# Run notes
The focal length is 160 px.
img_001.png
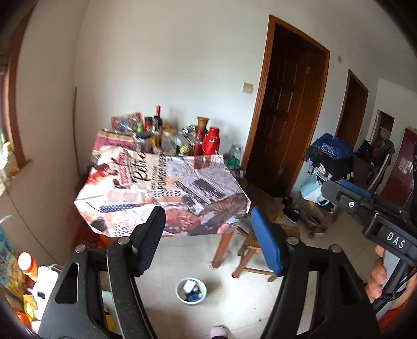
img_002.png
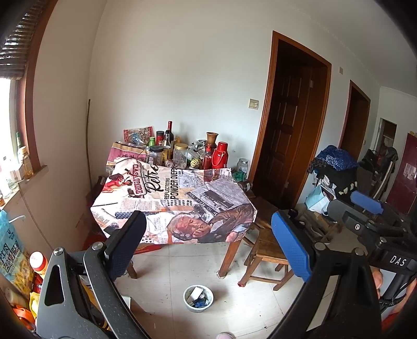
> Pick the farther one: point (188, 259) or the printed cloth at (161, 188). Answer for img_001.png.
Point (188, 259).
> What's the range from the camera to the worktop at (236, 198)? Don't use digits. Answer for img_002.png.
Eighty-two centimetres.
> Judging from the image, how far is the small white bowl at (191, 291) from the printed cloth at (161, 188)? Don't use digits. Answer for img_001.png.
Seventy-one centimetres.
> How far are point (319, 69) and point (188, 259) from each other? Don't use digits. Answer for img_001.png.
Two hundred thirty-three centimetres.
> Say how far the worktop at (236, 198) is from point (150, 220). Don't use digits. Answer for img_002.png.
Forty-four centimetres.
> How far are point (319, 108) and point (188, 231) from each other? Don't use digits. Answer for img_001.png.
One hundred seventy-nine centimetres.
